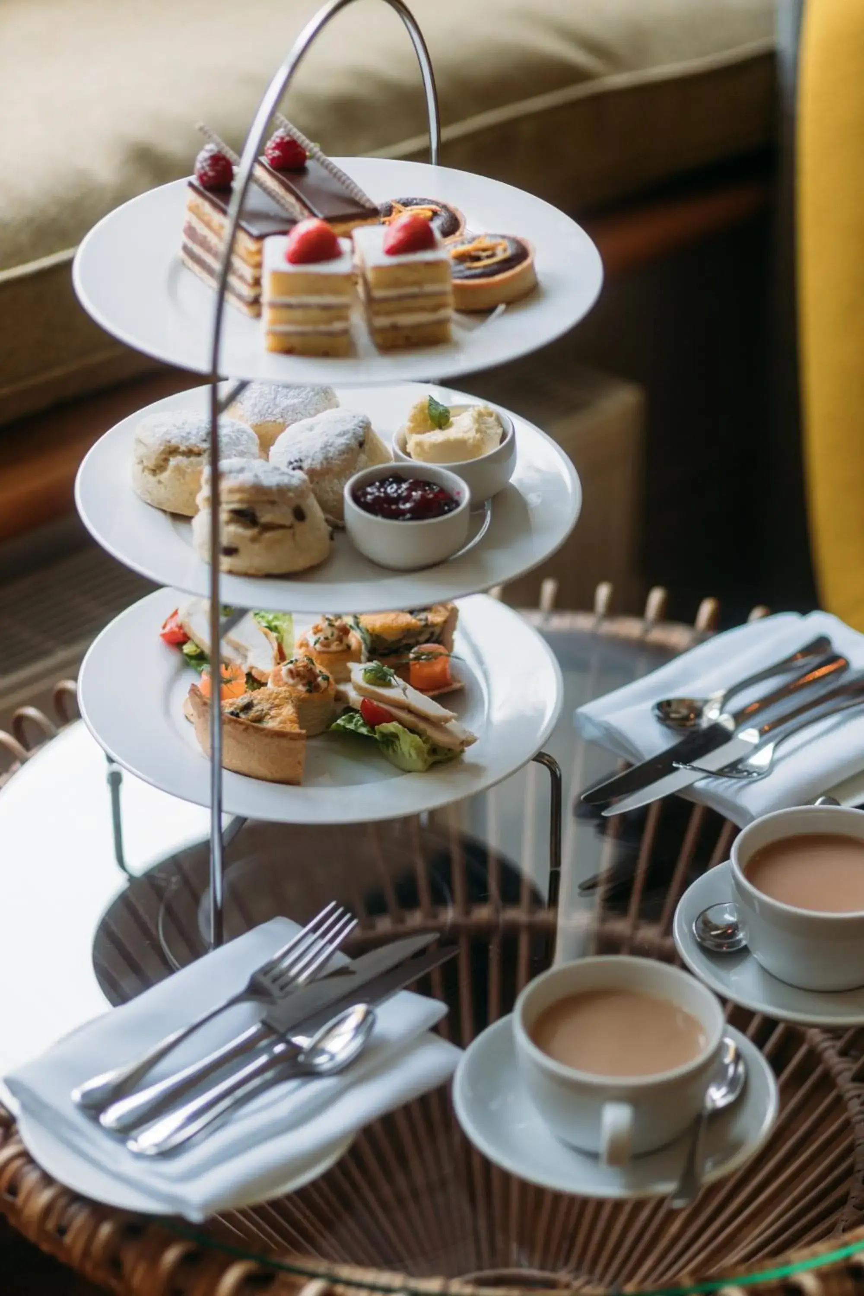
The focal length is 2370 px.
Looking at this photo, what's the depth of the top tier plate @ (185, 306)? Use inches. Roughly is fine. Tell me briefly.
Roughly 45 in.
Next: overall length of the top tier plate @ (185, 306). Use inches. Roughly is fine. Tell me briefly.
Approximately 10 in.
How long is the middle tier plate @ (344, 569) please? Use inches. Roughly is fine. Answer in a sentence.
It comes to about 10 in.
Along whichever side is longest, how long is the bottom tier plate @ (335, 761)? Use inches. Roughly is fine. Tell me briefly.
Best guess, 10 in.
